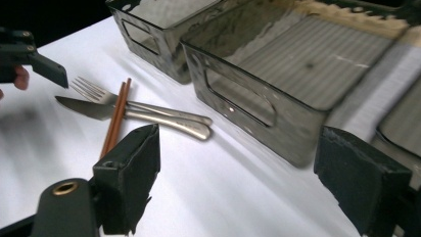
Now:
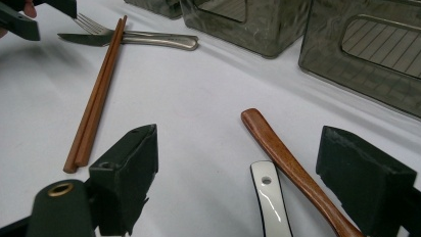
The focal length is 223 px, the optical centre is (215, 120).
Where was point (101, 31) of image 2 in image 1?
[102, 96]
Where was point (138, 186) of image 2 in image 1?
on the gripper
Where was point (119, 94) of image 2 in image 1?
hidden
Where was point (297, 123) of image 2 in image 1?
out of view
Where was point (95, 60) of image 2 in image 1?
[95, 141]
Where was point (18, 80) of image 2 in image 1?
[7, 164]
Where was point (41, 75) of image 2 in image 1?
[32, 159]
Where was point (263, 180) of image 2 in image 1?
out of view
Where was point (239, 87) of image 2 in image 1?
[263, 216]
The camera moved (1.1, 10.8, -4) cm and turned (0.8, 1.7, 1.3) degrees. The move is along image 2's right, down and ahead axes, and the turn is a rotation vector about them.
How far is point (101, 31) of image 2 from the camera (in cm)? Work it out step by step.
Same point in image 1: (102, 96)
Lens distortion: small
Corrected for the turn = (102, 96) rotated by (-0.8, -1.7, -1.3) degrees = (93, 101)
Disparity in y = 101 - 31 = 70 px
Pixels from centre = 101 - 120 = -19 px
Depth = (focal length · move down - pixels from centre · move ahead) / disparity = (223 · 10.8 - (-19) · (-4)) / 70 = (2408.4 - 76) / 70 = 2332.4 / 70 = 33.3 cm
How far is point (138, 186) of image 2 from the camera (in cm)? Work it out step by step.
Same point in image 1: it moves with the camera, so can't triangulate
Depth by eye ≈ 7.4 cm
